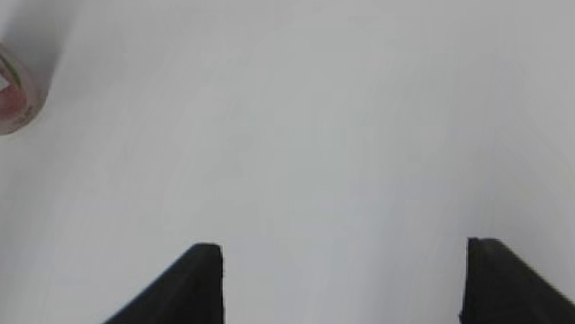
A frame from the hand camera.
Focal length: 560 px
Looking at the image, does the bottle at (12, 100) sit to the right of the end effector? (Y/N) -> N
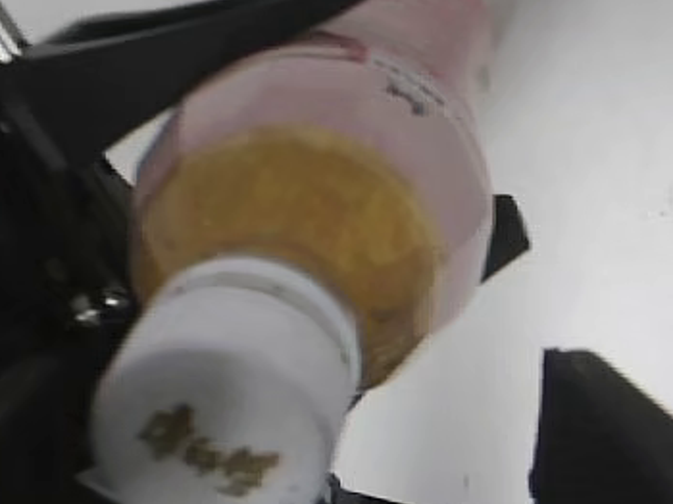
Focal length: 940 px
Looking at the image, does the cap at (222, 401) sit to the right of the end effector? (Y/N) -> N
